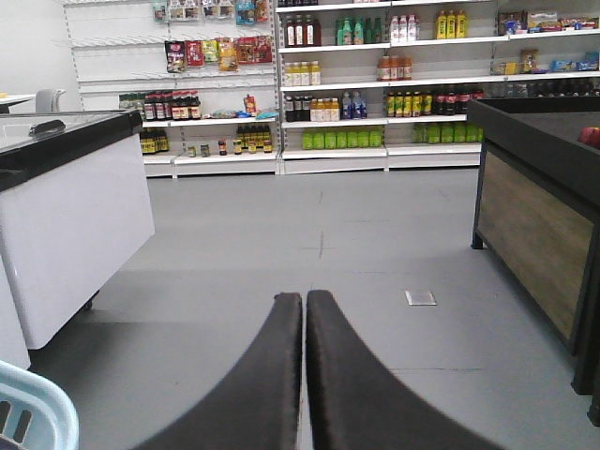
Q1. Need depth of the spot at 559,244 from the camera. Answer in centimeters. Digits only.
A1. 150.4

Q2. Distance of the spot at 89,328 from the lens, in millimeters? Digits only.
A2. 1903

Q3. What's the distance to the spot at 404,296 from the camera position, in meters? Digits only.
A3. 2.002

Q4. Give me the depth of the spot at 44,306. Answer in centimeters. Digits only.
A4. 124.4

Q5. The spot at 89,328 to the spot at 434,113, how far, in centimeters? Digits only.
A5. 315.9

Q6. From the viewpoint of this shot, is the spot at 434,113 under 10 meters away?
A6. yes

